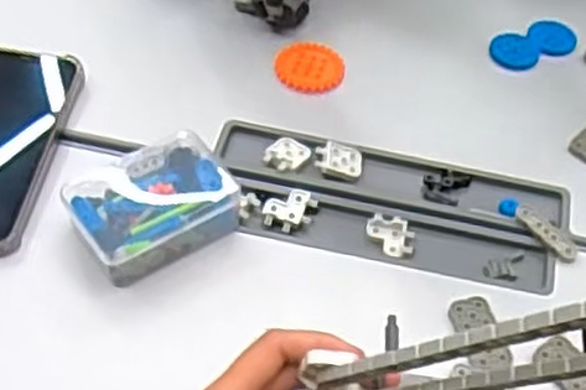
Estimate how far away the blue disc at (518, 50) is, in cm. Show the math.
Endpoints: (488, 53), (541, 53)
Actual size ≈ 4.1 cm
Size in pixels = 541 - 488 = 53 px
Focal length ≈ 850 px
Distance = focal length · actual size / size in pixels = 850 · 4.1 / 53 = 65.8 cm
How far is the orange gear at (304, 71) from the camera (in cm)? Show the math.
Endpoints: (273, 68), (345, 68)
Actual size ≈ 5.3 cm
Size in pixels = 345 - 273 = 72 px
Distance = focal length · actual size / size in pixels = 850 · 5.3 / 72 = 62.6 cm
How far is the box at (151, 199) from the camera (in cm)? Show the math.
Endpoints: (85, 241), (226, 170)
Actual size ≈ 9.9 cm
Size in pixels = √((226 - 85)² + (241 - 170)²) = 158 px
Distance = focal length · actual size / size in pixels = 850 · 9.9 / 158 = 53.3 cm
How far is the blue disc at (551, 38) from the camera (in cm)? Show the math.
Endpoints: (526, 36), (577, 36)
Actual size ≈ 4.0 cm
Size in pixels = 577 - 526 = 51 px
Distance = focal length · actual size / size in pixels = 850 · 4.0 / 51 = 66.7 cm
